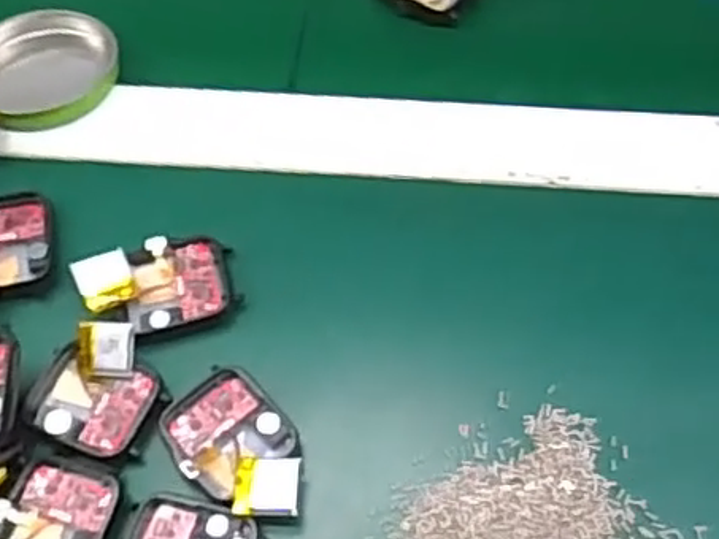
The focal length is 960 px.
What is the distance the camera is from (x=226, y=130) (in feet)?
1.35

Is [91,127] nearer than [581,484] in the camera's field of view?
No

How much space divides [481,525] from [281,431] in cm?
7.6

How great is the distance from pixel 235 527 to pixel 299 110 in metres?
0.18

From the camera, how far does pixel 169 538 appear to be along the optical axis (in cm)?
32.3

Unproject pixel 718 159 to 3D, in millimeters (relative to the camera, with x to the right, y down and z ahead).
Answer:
(149, -46, 389)

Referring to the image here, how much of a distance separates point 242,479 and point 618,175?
0.639 feet

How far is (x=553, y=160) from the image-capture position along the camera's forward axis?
393 mm

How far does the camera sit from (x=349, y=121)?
405mm

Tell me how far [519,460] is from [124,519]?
0.449 feet

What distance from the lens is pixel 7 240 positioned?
0.38 m

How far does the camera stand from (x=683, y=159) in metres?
0.39

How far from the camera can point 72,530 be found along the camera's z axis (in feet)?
1.08

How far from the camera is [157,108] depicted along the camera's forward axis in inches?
16.52

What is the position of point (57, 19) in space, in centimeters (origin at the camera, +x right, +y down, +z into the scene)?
(-13.7, -11.4, 44.1)

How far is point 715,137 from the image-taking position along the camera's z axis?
0.39 meters

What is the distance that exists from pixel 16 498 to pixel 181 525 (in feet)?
0.19

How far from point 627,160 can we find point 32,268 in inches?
9.52

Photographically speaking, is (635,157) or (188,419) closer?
(188,419)

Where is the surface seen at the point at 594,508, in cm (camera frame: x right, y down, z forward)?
(8.1, 8.2, 32.5)
